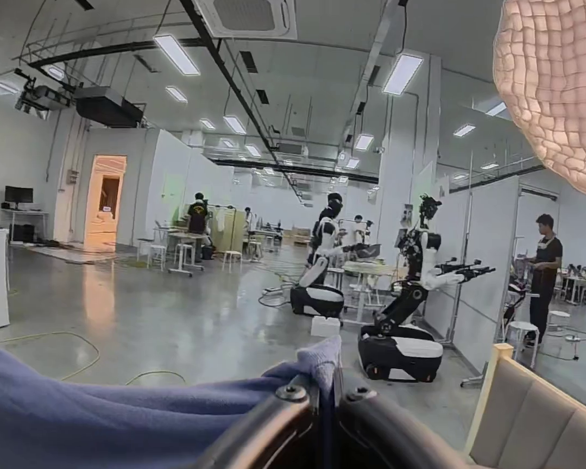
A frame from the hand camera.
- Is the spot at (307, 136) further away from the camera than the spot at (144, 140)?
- yes
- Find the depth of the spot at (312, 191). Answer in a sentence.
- The estimated depth of the spot at (312, 191) from the camera is 7.13 m.
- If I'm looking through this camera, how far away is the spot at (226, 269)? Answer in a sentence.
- The spot at (226, 269) has a depth from the camera of 6.20 m.
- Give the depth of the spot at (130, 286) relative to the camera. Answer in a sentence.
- The image puts the spot at (130, 286) at a depth of 4.26 m.
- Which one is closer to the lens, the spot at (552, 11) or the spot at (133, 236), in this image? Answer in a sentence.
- Looking at the spot at (552, 11) and the spot at (133, 236), what sits nearer the lens is the spot at (552, 11).
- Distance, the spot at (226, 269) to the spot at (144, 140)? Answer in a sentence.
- The Euclidean distance from the spot at (226, 269) to the spot at (144, 140) measures 3.55 m.
